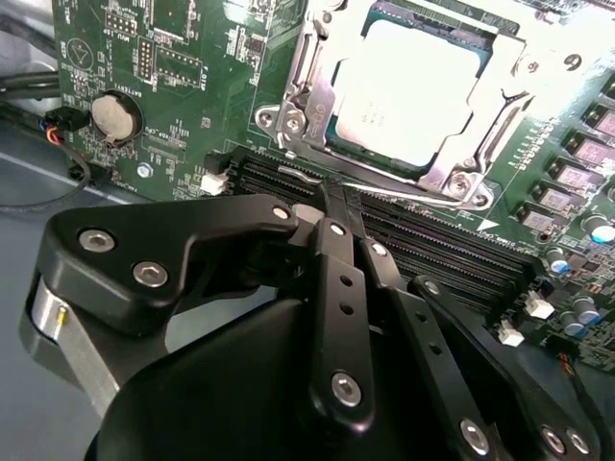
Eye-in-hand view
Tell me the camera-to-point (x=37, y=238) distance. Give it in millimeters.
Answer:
158mm
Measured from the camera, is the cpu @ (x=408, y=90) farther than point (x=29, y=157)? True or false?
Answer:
false
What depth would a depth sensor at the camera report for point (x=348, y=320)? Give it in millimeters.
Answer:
79mm
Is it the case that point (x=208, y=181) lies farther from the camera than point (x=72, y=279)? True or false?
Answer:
true
